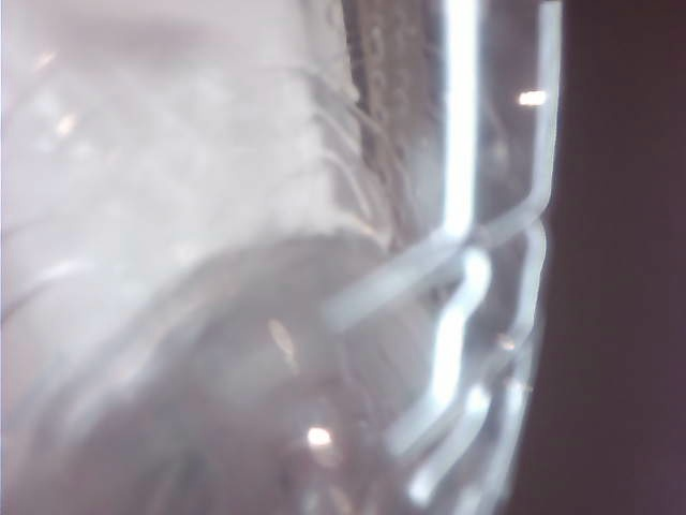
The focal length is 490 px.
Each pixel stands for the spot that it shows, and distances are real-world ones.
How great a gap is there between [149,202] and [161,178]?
20 mm

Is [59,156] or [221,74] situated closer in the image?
[59,156]

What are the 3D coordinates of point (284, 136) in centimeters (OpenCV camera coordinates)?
(-5.5, -10.1, 41.4)

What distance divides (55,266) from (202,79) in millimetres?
166

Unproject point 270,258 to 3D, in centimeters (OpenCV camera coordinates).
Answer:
(-6.3, 0.2, 38.7)

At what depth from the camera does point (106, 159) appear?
324 mm

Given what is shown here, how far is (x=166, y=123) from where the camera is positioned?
34.9cm

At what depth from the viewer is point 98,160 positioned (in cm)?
32.0

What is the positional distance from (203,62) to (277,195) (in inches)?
4.43

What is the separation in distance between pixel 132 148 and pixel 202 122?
0.055 meters

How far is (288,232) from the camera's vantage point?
40.7cm

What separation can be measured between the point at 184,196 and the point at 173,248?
0.129 feet

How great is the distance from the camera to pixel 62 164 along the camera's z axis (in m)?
0.306

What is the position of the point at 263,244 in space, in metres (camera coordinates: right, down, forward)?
(-0.069, -0.009, 0.388)

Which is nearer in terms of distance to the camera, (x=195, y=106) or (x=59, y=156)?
(x=59, y=156)

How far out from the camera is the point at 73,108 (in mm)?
309

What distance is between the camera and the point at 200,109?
36.4cm

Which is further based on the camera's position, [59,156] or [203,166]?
[203,166]

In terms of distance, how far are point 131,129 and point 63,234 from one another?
0.084 metres

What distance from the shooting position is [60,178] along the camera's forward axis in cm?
30.5

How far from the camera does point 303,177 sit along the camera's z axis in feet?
1.390
